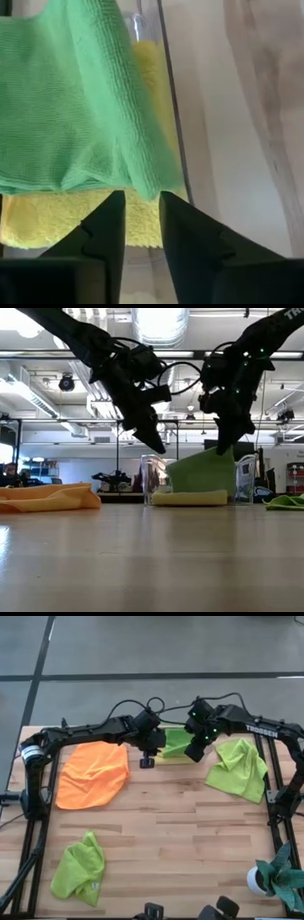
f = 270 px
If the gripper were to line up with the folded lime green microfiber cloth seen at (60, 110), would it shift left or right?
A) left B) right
A

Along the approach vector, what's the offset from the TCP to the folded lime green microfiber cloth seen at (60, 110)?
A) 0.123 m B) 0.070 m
A

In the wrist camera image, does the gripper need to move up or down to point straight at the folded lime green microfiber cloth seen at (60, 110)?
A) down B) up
B

